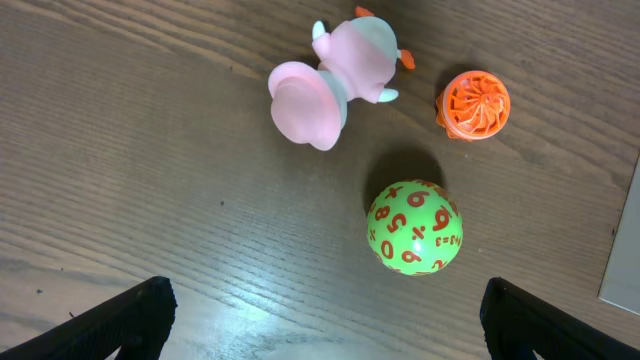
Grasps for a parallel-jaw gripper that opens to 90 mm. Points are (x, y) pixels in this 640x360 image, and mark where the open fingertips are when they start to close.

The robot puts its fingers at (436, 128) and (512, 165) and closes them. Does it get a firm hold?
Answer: No

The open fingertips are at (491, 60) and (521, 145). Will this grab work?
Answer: No

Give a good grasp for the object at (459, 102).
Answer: [[446, 68], [483, 151]]

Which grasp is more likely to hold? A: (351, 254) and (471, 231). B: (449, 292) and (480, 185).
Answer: A

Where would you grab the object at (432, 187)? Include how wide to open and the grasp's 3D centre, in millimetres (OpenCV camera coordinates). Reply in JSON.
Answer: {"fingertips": [[385, 280], [433, 168]], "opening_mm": 86, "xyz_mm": [62, 31, 229]}

